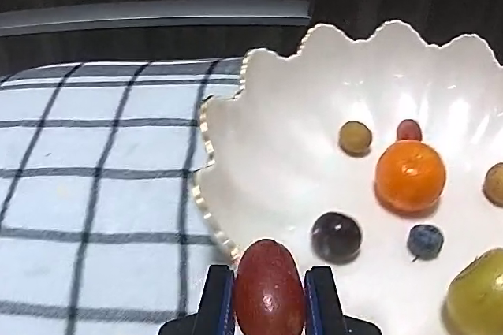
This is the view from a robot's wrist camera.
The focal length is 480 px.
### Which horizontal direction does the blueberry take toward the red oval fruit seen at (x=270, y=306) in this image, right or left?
left

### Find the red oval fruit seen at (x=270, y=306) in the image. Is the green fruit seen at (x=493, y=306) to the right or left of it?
right

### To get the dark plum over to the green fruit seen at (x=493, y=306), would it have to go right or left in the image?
right

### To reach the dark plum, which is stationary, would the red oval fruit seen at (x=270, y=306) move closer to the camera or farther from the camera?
farther

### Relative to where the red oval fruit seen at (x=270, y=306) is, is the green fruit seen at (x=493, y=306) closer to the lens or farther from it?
farther

